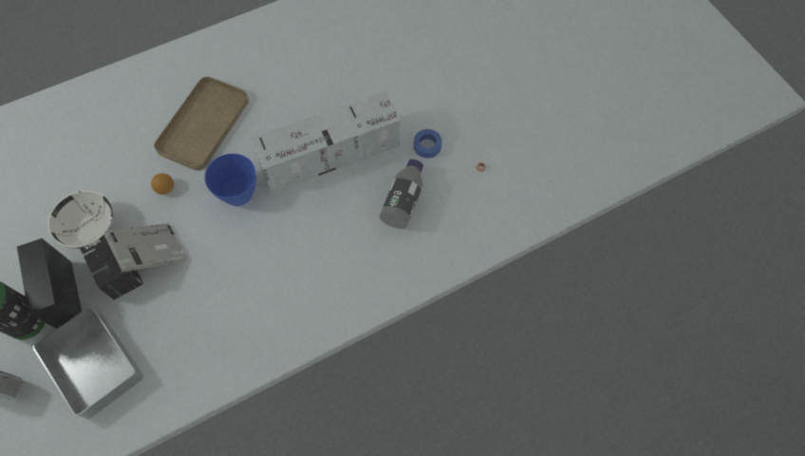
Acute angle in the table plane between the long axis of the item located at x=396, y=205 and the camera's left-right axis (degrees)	71
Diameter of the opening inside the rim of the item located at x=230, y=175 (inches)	3.4
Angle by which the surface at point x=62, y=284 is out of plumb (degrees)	0
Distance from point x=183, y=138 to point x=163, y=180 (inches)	4.7
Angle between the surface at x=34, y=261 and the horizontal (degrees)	0
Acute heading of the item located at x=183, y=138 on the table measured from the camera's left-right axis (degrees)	66
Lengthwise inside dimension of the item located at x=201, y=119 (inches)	7.4
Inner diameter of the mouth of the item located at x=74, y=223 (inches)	4.1
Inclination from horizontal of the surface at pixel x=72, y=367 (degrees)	0
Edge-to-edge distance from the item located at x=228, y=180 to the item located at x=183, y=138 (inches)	2.0
